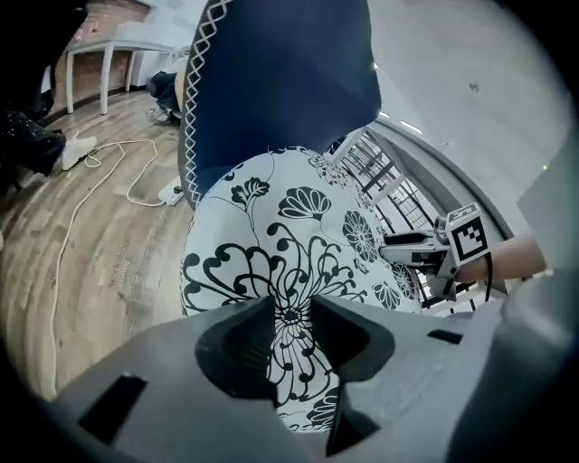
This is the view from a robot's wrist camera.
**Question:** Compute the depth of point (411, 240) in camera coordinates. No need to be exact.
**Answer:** about 9 inches

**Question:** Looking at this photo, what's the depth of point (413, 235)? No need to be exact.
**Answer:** about 9 inches

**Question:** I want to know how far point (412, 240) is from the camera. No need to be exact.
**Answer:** about 9 inches

